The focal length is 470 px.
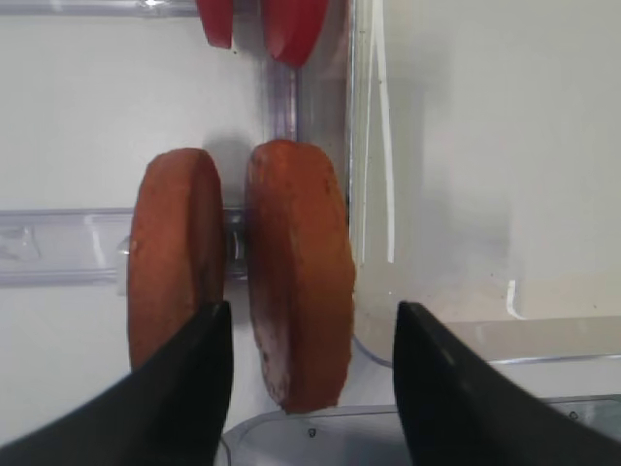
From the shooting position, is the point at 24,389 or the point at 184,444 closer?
the point at 184,444

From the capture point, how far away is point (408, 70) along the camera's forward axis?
0.212m

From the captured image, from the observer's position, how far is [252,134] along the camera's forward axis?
0.693 ft

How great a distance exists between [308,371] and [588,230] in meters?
0.173

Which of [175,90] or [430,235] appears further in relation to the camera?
[430,235]

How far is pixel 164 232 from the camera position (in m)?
0.124

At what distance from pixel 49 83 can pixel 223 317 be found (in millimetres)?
150

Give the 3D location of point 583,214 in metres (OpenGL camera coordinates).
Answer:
(0.132, -0.001, -0.232)

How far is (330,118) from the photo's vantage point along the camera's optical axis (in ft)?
0.696

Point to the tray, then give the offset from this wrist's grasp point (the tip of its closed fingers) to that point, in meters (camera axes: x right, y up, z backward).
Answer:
[466,146], offset (0.071, 0.058, -0.100)

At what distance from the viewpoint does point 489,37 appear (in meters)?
0.212

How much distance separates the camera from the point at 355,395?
242 mm

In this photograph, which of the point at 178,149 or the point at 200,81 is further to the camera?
the point at 200,81

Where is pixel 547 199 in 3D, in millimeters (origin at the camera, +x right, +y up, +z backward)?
(113, 6, -229)

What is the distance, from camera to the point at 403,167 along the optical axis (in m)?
0.220

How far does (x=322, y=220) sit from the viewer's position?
0.422ft

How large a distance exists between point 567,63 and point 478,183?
66mm

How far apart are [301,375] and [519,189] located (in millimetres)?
149
